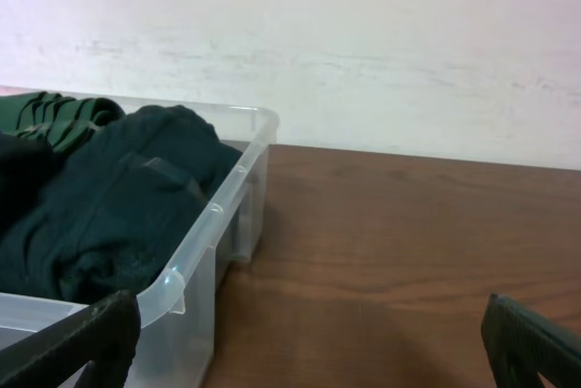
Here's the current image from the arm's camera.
Question: What is the vertical displacement of the green garment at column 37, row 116 from the gripper axis in the gripper frame?
Answer: I'd say 0.3 cm up.

Question: Is the green garment on the gripper's right or left side?
Answer: Left!

Question: What's the approach-axis offset to the green garment from the fingertips?
Answer: I'd say 24.2 cm.

